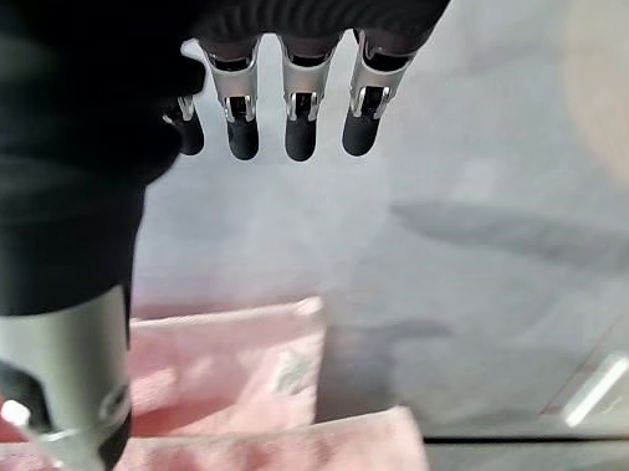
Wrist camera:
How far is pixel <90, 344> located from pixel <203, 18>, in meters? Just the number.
0.057

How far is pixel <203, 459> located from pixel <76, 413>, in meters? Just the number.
0.197

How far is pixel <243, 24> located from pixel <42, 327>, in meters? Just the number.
0.063

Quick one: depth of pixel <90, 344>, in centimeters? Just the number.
6.3

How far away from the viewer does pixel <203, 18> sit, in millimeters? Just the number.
60

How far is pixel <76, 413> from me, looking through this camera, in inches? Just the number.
2.7

